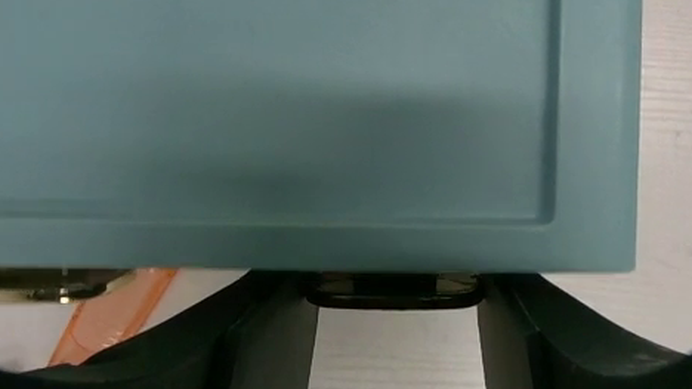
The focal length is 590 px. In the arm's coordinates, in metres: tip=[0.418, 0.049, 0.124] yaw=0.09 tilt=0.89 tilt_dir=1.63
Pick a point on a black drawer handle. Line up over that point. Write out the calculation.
Black drawer handle: pixel (395, 292)
Going straight down, the gripper lands at: (399, 240)
Error right in the image ≈ -0.001 m
Error up in the image ≈ -0.006 m
Image right, in the arm's axes = (cos(yaw), sin(yaw)) = (cos(0.09), sin(0.09)) = (0.996, 0.090)
Image up, in the arm's axes = (-sin(yaw), cos(yaw)) = (-0.090, 0.996)
Move = error right × image right + error up × image up = -0.001 × (0.996, 0.090) + (-0.006) × (-0.090, 0.996) = (0.000, -0.006) m
New position = tip + move = (0.418, 0.049) + (0.000, -0.006) = (0.418, 0.043) m
Length of the move = √(0.000² + (-0.006)²) = 0.006 m
Lined up to begin with (within 0.02 m)? 0.006 < 0.02, so yes
